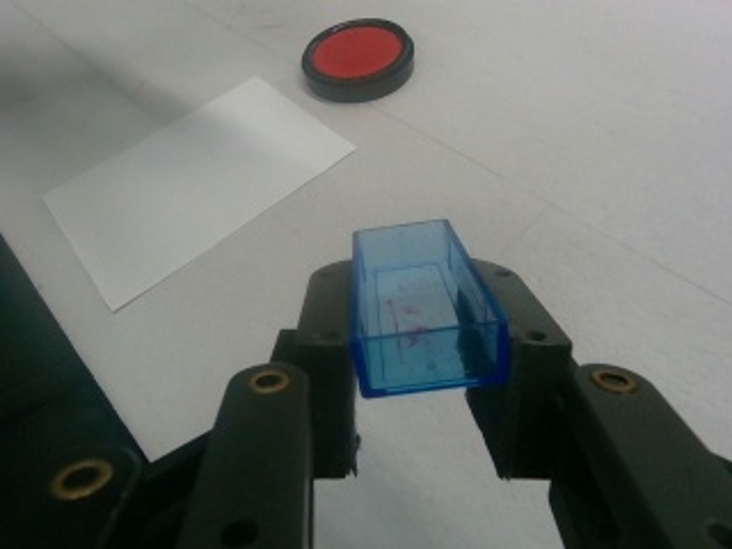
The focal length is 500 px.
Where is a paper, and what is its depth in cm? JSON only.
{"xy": [142, 218], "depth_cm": 26.0}
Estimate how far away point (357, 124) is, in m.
0.282
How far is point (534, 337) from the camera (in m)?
0.076
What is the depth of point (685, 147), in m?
0.243
